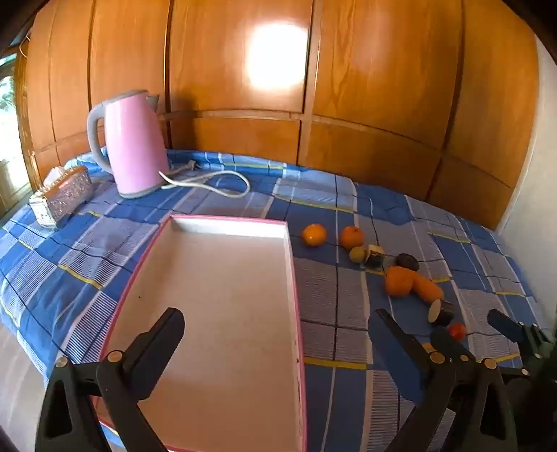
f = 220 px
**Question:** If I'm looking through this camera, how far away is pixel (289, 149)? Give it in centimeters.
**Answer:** I'd say 54.7 cm.

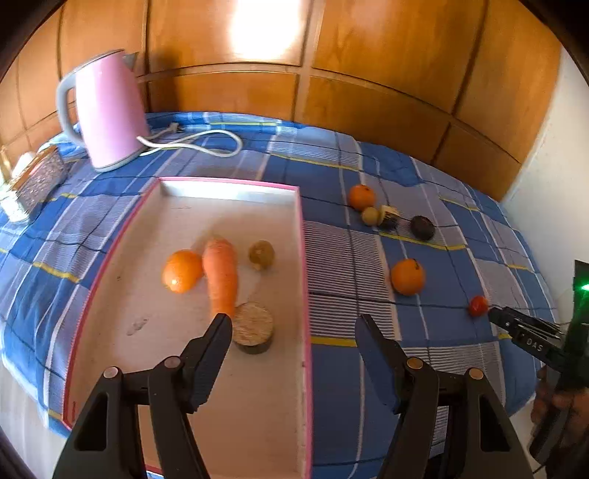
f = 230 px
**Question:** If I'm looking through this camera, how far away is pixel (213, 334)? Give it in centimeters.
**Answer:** I'd say 8.8 cm.

